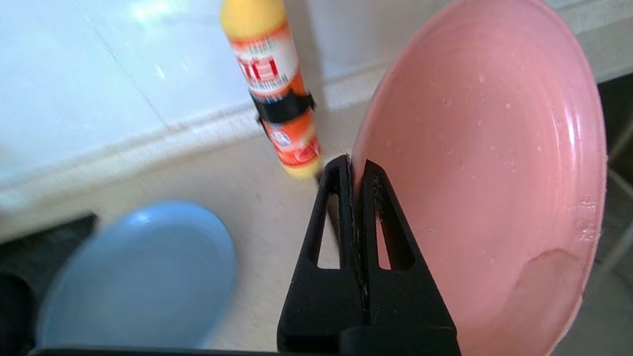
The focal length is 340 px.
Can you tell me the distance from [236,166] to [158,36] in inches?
6.99

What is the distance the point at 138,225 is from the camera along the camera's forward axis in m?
0.409

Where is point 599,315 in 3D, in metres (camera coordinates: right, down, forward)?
(0.378, 0.184, 0.439)

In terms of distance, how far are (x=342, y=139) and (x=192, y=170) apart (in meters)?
0.212

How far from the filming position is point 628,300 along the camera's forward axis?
0.443 meters

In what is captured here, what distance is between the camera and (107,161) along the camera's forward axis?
46.9 centimetres

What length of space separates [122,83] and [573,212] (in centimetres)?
46.8

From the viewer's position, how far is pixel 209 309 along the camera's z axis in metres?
0.333

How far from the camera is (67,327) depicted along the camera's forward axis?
0.343 metres

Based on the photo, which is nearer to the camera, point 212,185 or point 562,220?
point 562,220

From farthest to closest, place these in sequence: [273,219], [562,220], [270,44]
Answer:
[273,219], [270,44], [562,220]

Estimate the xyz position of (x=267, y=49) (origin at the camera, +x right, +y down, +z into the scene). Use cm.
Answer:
(-4.0, -10.5, 27.7)

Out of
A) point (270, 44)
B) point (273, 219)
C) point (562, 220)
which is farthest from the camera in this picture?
point (273, 219)

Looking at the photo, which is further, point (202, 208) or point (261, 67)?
point (202, 208)

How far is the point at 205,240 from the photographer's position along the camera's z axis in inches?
15.14

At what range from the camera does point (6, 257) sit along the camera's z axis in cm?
43.9

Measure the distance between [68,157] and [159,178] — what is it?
0.127 m

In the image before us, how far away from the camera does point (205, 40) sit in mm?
396

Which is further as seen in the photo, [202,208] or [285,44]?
[202,208]

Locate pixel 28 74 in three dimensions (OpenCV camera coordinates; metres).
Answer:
(-0.328, -0.117, 0.381)

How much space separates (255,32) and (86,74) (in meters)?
0.255

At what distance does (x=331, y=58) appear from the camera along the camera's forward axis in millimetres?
448

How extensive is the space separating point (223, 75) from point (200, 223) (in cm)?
18.8
